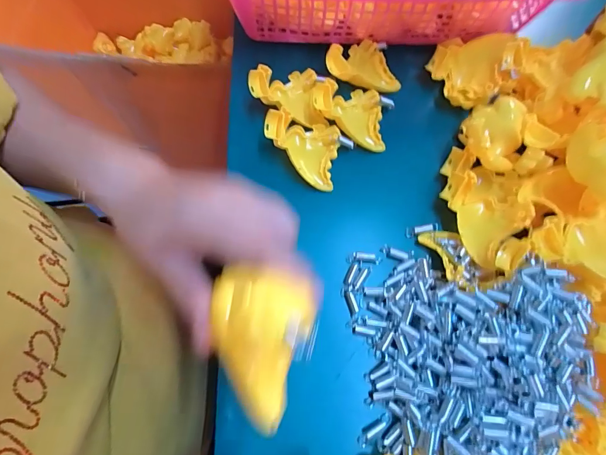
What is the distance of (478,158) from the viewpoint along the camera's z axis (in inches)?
12.22

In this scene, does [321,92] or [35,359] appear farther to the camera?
[321,92]

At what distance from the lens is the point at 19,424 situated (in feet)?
0.60

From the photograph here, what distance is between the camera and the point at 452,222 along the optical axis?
0.31m

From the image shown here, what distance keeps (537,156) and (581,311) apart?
0.12 metres

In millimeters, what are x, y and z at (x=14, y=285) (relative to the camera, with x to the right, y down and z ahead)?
(-145, 29, 183)

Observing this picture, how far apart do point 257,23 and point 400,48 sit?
148mm

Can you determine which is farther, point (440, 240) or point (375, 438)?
point (440, 240)

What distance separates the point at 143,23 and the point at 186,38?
0.316 ft

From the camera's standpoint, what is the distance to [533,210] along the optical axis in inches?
10.80

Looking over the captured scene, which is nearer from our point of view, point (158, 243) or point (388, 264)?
point (158, 243)

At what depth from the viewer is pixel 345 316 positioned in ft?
0.96

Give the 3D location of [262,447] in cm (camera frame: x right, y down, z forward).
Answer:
(-2.8, 15.5, 25.7)

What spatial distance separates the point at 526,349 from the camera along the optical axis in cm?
23.0

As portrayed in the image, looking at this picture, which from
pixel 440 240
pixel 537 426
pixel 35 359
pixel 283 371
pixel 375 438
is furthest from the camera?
pixel 440 240

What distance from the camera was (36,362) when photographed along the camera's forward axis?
0.19 m

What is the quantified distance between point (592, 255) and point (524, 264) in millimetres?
53

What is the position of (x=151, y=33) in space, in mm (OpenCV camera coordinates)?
(-360, -462, 865)

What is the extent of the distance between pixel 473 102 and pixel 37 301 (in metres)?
0.37

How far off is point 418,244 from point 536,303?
0.309 ft

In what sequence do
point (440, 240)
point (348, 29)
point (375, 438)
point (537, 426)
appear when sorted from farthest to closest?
point (348, 29), point (440, 240), point (375, 438), point (537, 426)

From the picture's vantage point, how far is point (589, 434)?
0.24 m

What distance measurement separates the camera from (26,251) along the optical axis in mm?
193
